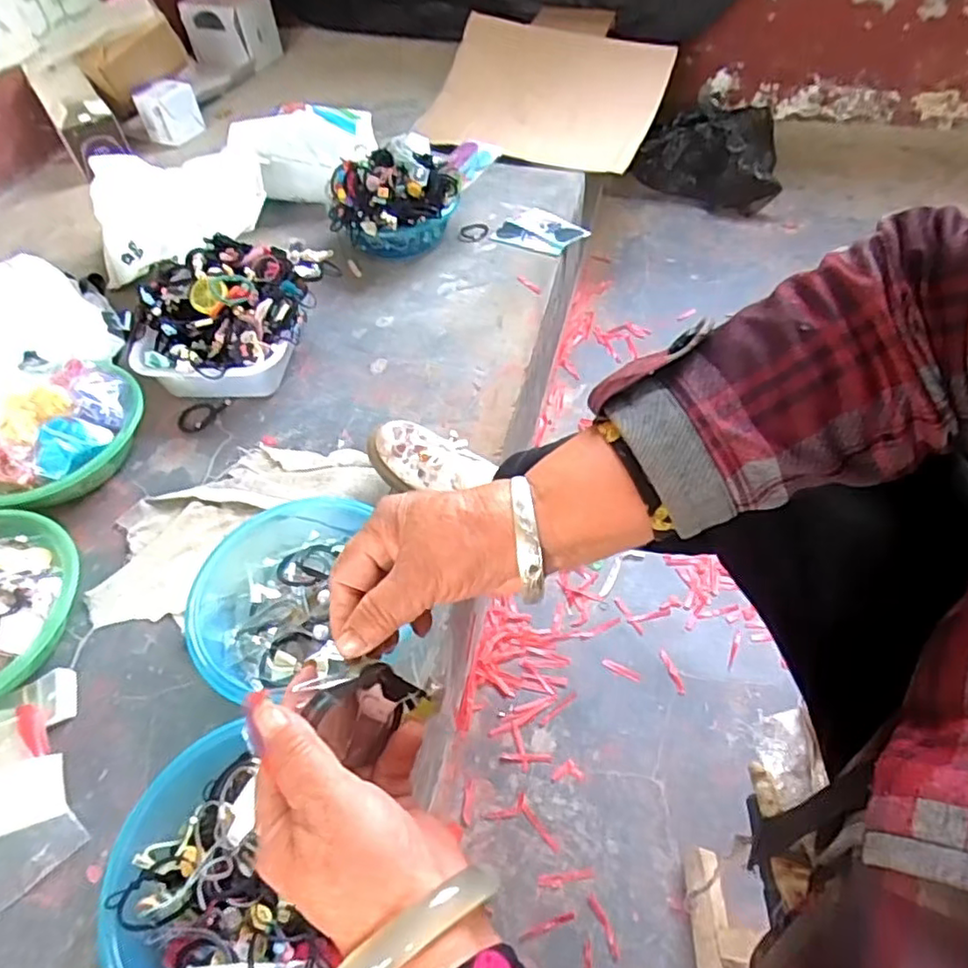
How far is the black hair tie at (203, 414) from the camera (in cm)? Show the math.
Edges: (181, 431), (229, 399)
Physical size: about 8.1 cm
Size in pixels = sqrt((229 - 181)^2 + (431 - 399)^2) = 58 px
Focal length: about 640 px
Depth = focal length * physical size / size in pixels = 640 * 8.1 / 58 = 89.4 cm
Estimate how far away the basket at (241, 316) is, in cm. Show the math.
Edges: (129, 367), (331, 253)
Physical size: about 33.4 cm
Size in pixels = sqrt((331 - 129)^2 + (367 - 253)^2) = 232 px
Depth = focal length * physical size / size in pixels = 640 * 33.4 / 232 = 92.1 cm
